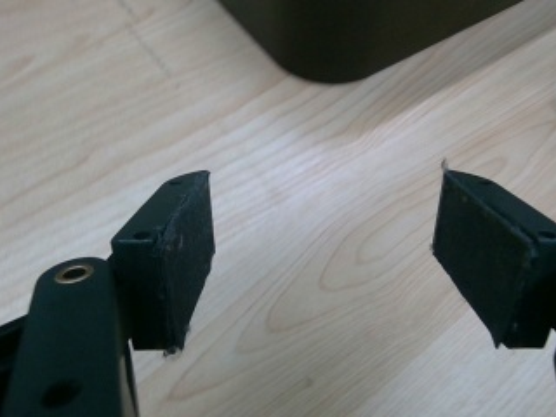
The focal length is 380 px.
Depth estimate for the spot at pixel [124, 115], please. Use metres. About 0.213 metres
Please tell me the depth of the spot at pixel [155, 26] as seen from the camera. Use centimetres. About 25.0 centimetres
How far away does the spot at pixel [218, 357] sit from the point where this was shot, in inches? About 6.0 inches
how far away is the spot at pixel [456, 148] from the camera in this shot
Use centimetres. About 20.0 centimetres
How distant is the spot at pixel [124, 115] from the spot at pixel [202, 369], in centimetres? About 14.3 centimetres
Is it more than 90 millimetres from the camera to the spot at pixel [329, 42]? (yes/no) Yes
